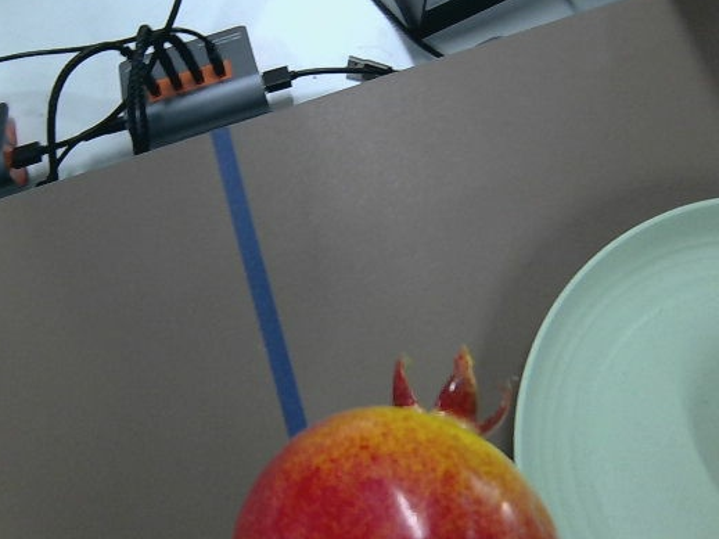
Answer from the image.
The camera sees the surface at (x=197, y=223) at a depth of 32.2 cm.
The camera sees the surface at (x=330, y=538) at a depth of 12.6 cm.
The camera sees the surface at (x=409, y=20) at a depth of 41.7 cm.
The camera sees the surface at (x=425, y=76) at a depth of 33.8 cm.
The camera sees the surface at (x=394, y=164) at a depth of 32.8 cm.
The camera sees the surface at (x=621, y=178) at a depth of 32.7 cm.
